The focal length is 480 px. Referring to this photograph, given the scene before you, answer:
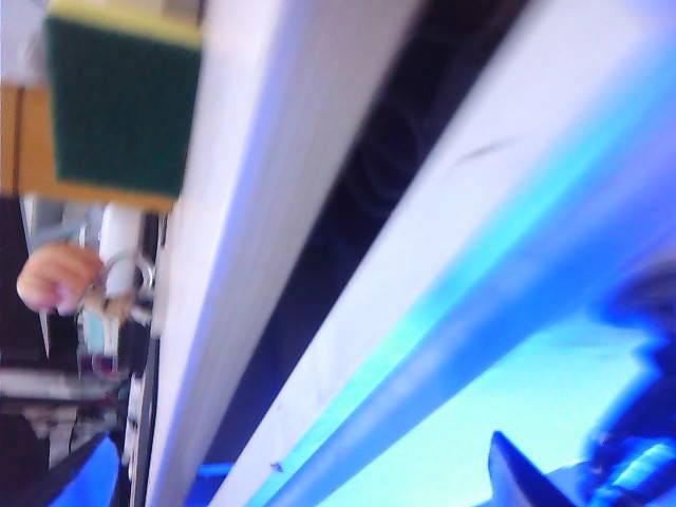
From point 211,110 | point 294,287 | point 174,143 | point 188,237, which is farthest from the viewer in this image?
point 174,143

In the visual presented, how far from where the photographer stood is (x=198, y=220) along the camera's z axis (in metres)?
0.189

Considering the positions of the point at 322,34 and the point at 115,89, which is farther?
the point at 115,89

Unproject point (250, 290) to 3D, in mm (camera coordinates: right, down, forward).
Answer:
(-28, 12, 146)

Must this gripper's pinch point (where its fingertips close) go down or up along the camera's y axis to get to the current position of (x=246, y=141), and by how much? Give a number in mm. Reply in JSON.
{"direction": "up", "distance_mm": 61}

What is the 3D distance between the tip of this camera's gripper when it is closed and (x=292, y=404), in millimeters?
47

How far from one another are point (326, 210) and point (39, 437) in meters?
1.591

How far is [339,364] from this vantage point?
11.4 centimetres

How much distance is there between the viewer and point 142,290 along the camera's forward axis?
0.369 metres

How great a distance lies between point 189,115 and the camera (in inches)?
10.33

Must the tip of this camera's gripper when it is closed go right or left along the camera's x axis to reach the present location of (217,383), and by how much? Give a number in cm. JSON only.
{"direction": "left", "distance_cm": 4.2}

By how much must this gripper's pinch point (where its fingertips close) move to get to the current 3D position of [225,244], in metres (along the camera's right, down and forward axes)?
(-0.023, -0.039, 0.034)

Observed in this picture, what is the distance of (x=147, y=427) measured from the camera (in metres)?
0.400

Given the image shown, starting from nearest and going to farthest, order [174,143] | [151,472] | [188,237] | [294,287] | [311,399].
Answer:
1. [311,399]
2. [294,287]
3. [188,237]
4. [174,143]
5. [151,472]

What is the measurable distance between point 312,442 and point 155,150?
20.4 cm

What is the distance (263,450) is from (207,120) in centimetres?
12.4

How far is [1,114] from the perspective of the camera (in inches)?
13.99

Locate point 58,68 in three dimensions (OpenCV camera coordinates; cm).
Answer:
(-13.8, -8.9, 23.2)

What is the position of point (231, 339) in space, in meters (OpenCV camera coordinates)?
(-0.039, 0.031, 0.168)

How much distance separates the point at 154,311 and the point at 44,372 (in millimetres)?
1320

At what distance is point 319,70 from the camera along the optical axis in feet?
0.301

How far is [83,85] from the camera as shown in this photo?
24.1 centimetres

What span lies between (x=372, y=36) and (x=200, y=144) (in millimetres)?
140

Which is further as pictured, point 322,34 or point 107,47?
point 107,47

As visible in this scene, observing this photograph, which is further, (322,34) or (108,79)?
(108,79)

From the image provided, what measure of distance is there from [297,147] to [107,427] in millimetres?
1671

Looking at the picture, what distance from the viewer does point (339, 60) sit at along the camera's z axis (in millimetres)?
91
